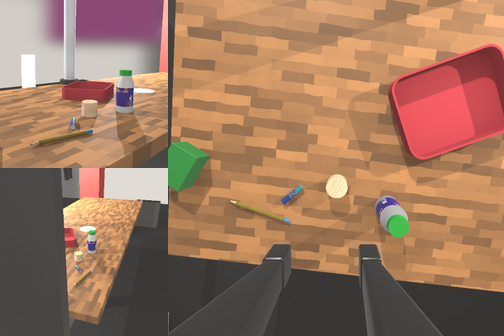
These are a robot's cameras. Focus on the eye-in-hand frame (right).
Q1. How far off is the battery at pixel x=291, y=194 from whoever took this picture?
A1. 45.4 cm

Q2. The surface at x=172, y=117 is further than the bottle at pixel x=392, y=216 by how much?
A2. 8.0 cm

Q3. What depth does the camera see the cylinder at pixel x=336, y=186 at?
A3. 42.7 cm

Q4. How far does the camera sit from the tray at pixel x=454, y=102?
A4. 43.2 cm

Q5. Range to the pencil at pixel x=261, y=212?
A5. 46.4 cm

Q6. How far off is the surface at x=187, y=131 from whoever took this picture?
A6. 45.3 cm

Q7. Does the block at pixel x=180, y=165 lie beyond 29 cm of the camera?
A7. yes

